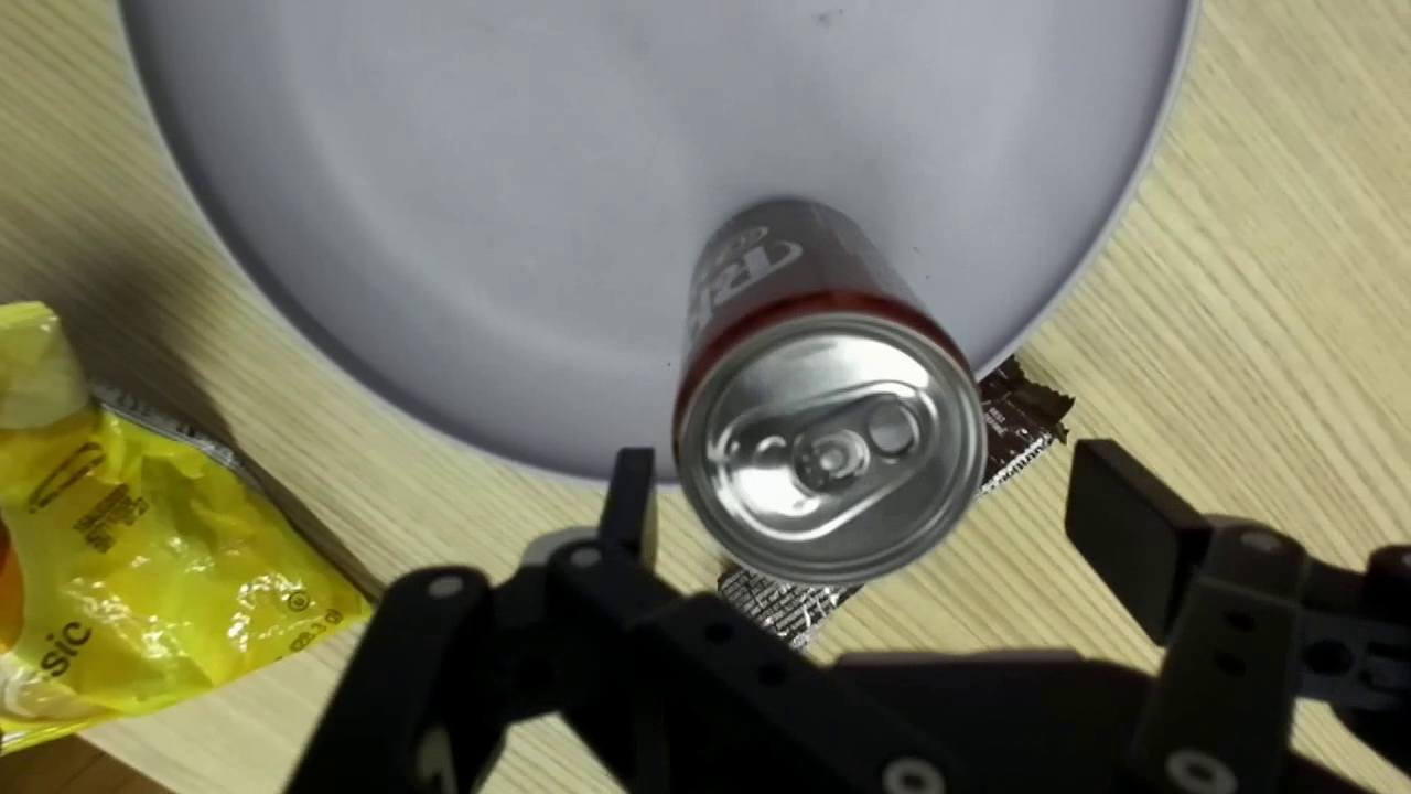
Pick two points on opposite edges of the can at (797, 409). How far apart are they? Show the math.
Physical size ≈ 5.3 cm
Edges: (689, 499), (921, 309)
Apparent size = √((921 − 689)² + (499 − 309)²) = 300 px
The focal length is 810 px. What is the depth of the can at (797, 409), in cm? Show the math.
Distance from the camera = focal length × physical size / apparent size = 810 × 5.3 / 300 = 14.3 cm
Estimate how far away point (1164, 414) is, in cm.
25.3
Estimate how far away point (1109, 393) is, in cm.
25.1
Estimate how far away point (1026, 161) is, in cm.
22.1
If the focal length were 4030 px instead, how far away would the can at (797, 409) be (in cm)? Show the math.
Distance from the camera = focal length × physical size / apparent size = 4030 × 5.3 / 300 = 71.2 cm
